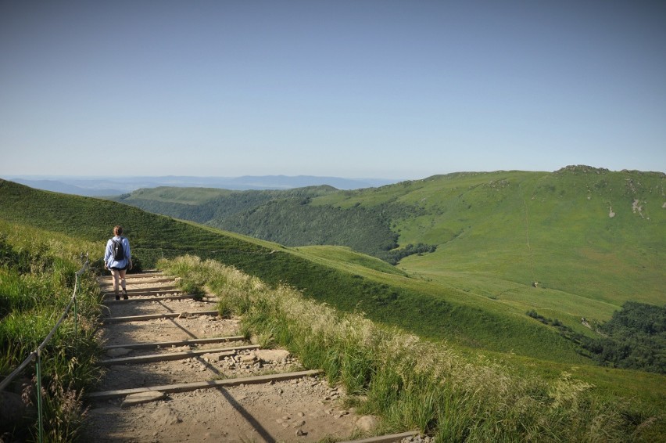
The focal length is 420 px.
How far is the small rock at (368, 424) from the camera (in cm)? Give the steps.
Endpoints: (355, 423), (377, 423)
True size ≈ 35.8 cm
Size in pixels = 377 - 355 = 22 px
Distance from the camera = focal length · true size / size in pixels = 420 · 35.8 / 22 = 683.5 cm
